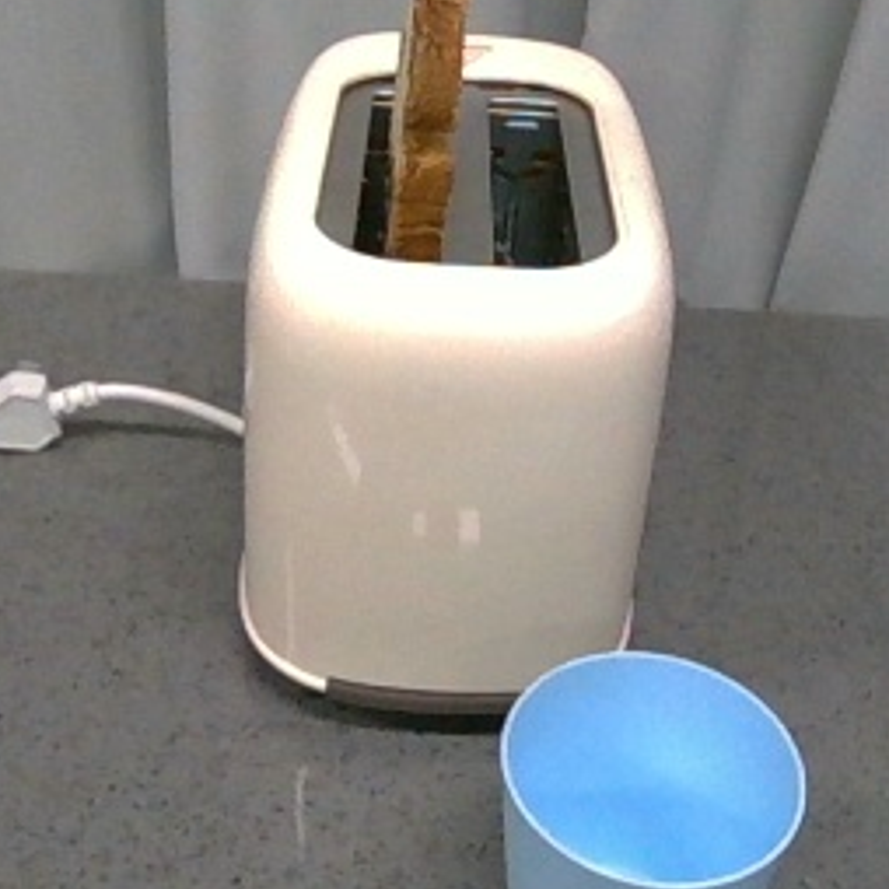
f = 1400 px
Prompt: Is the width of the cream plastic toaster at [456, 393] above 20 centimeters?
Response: No.

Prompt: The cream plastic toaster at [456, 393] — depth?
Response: 15.5 inches.

